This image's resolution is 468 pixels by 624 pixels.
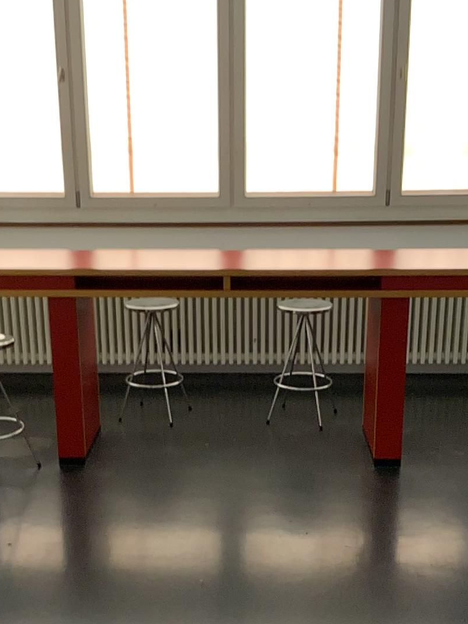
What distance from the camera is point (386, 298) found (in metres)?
4.01

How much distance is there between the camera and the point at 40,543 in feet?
11.1

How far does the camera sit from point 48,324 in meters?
4.08

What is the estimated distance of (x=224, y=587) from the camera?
10.1 feet

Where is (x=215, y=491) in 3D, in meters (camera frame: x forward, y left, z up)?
(3.87, 0.08, -0.75)

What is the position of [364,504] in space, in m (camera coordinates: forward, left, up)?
(3.74, -0.53, -0.78)

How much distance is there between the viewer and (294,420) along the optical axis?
4720mm

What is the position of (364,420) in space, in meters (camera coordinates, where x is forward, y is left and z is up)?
(4.11, -0.57, -0.48)

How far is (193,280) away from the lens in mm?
3985

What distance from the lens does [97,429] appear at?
15.0 feet

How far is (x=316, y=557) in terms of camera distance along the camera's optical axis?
330cm

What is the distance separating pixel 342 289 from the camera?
4.01 meters
